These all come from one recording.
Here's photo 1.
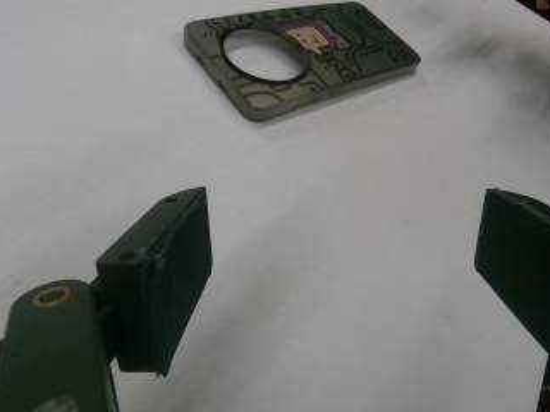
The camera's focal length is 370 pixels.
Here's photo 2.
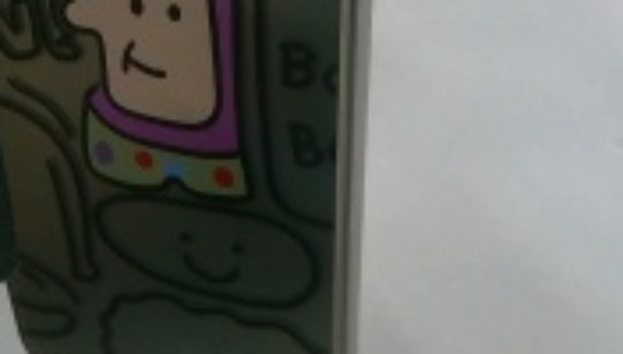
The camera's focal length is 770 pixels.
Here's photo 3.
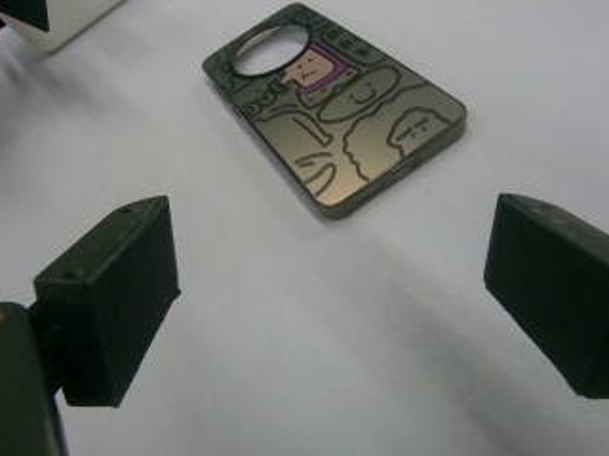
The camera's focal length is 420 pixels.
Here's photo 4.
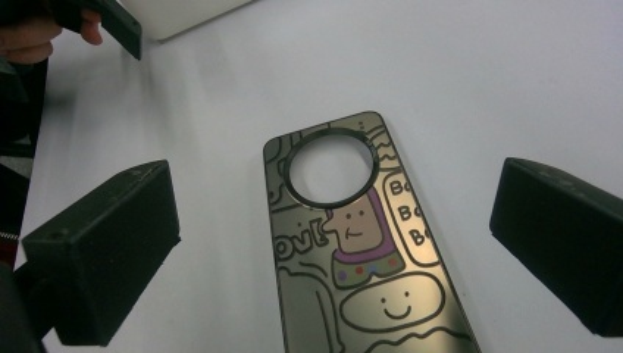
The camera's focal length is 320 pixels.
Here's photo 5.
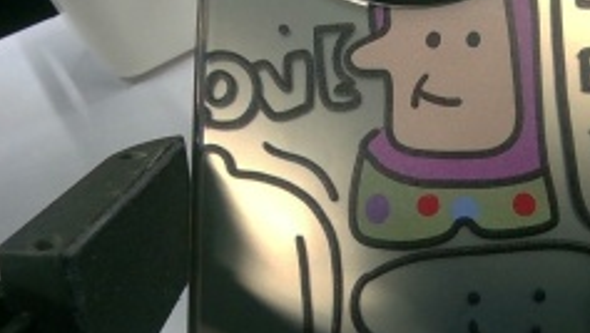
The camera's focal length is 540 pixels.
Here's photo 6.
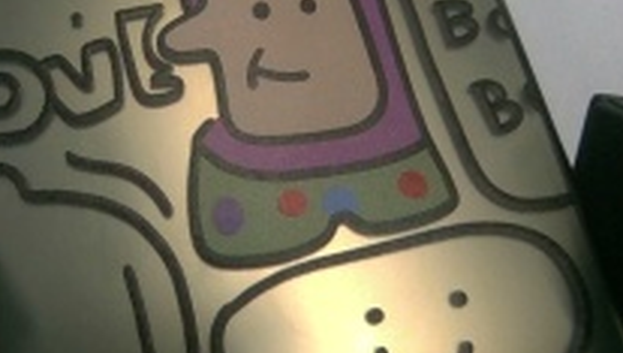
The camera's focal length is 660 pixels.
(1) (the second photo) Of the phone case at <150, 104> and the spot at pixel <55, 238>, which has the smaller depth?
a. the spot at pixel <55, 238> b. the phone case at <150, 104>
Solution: b
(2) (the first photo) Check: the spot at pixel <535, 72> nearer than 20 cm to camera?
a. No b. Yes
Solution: a
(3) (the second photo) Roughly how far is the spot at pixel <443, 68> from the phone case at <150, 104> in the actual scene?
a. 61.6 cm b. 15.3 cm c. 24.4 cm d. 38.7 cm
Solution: b
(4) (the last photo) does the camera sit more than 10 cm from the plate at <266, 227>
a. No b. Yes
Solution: a
